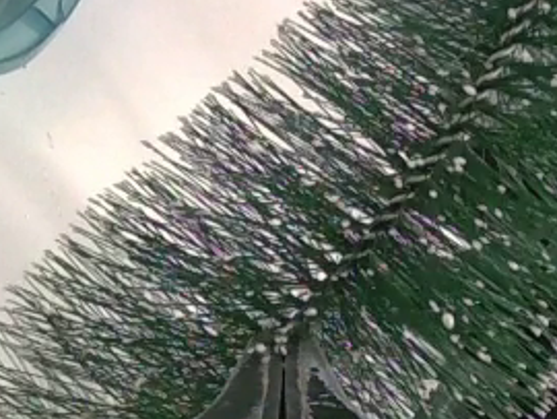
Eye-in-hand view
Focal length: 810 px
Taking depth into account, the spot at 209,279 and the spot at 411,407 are 4.9cm apart.
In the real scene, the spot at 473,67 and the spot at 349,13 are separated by 2.9cm, point to point.
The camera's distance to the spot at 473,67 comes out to 16.9cm.
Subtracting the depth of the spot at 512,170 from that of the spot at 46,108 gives 33.3cm.
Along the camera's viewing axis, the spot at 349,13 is 17.5cm out.
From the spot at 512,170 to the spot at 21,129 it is 37.6cm.
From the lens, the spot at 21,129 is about 48.1cm away.
